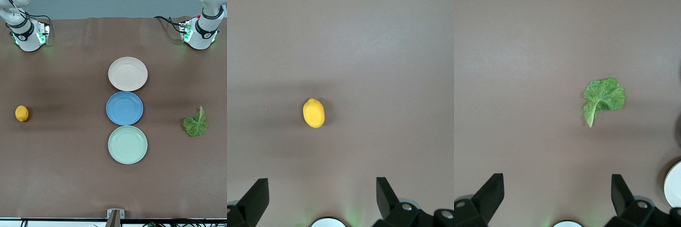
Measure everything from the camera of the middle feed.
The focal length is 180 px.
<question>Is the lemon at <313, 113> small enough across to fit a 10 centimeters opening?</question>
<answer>Yep.</answer>
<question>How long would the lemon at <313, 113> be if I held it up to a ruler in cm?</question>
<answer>Approximately 9 centimeters.</answer>
